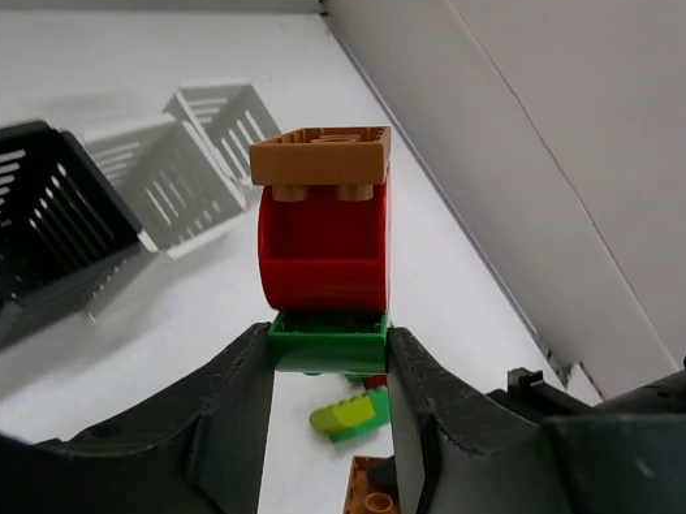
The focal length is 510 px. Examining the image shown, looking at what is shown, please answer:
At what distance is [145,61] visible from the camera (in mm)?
493

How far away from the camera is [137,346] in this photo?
0.363 metres

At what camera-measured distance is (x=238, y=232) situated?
477 millimetres

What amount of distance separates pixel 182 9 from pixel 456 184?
1.586 ft

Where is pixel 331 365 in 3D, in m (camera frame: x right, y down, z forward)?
(-0.003, 0.029, 0.136)

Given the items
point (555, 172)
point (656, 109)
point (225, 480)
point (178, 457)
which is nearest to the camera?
point (178, 457)

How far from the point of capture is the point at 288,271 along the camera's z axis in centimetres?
12.7

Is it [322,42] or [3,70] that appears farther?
[322,42]

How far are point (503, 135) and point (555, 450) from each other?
31.97 inches

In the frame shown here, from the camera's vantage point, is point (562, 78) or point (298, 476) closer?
point (298, 476)

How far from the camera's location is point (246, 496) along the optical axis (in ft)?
0.344

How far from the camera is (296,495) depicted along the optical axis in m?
0.395

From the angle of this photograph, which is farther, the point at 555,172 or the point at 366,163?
the point at 555,172

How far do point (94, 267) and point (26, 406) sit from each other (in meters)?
0.115

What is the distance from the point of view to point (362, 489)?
24.2 cm

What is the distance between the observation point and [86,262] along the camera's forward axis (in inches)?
12.36

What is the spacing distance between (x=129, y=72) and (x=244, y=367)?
1.474 feet

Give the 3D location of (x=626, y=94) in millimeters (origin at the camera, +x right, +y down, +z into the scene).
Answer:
(384, -220, 690)

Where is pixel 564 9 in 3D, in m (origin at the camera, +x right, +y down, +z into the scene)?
(0.298, -0.332, 0.691)

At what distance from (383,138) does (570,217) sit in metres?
0.739

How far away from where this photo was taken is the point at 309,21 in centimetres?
74.7

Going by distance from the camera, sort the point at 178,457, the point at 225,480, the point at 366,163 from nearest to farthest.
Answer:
1. the point at 178,457
2. the point at 225,480
3. the point at 366,163

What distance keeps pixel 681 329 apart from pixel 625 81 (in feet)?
1.248
